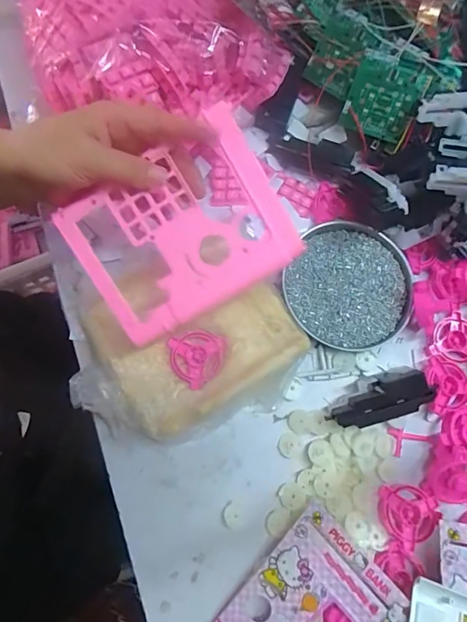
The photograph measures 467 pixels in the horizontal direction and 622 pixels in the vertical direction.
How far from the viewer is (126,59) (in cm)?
39.5

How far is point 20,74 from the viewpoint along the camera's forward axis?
49.3 cm

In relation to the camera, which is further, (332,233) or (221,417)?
(332,233)

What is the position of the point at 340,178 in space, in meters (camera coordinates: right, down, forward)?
(0.119, -0.146, 0.451)

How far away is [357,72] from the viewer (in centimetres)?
43.2

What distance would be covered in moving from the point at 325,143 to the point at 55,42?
0.953 feet

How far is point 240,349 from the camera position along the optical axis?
39.3cm

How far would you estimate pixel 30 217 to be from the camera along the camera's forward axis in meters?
1.091

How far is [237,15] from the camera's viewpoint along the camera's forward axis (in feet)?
1.355

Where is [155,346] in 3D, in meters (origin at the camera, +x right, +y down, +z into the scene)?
(-0.075, 0.034, 0.390)

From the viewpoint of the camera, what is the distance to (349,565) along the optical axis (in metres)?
0.344

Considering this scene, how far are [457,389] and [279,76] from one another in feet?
1.243

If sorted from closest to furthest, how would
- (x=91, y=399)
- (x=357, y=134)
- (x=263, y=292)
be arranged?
(x=91, y=399) → (x=263, y=292) → (x=357, y=134)

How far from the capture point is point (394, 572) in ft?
1.178

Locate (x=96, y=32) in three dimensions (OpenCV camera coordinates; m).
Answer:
(-0.131, -0.265, 0.388)

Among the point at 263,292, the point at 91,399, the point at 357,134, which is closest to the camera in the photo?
the point at 91,399

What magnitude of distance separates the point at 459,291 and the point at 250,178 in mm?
277

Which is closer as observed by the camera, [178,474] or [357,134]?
[178,474]

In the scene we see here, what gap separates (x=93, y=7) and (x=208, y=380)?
36.7cm

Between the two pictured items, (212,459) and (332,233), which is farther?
(332,233)

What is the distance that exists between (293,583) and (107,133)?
38.4cm

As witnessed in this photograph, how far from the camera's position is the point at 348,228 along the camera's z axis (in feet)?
1.449

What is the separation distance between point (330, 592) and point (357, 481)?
93mm
